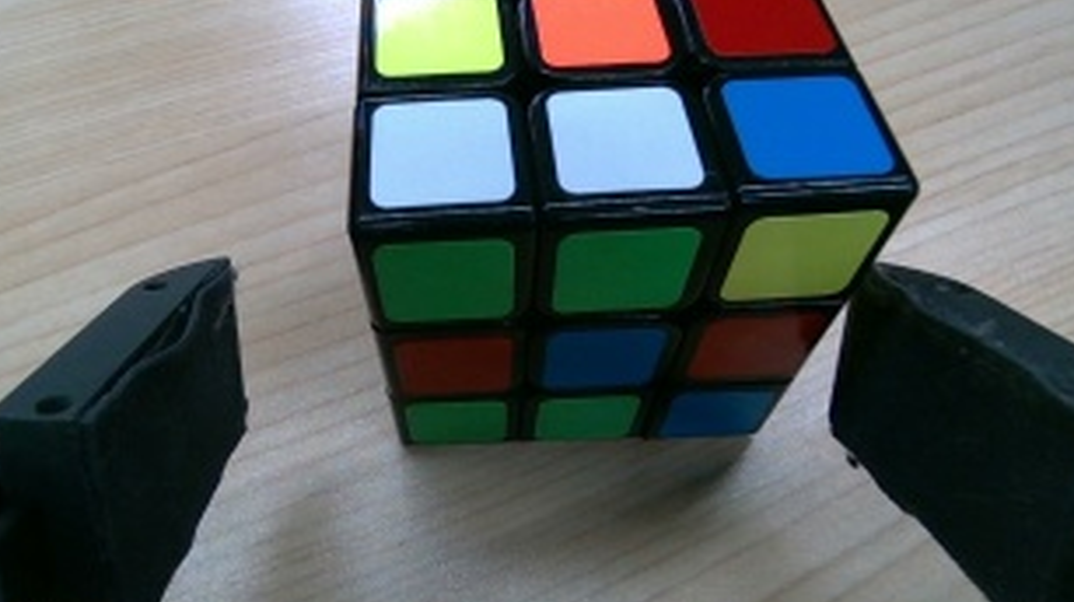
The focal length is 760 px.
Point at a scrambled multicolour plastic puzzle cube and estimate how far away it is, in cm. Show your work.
Pixel: (634, 194)
Endpoints: (353, 175), (902, 161)
Span in pixels = sqrt((902 - 353)**2 + (175 - 161)**2) = 549 px
True span ~ 4.9 cm
Depth = focal length * true span / span in pixels = 760 * 4.9 / 549 = 6.8 cm
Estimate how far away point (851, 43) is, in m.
0.171
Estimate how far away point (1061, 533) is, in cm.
6.2
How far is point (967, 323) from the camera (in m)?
0.074
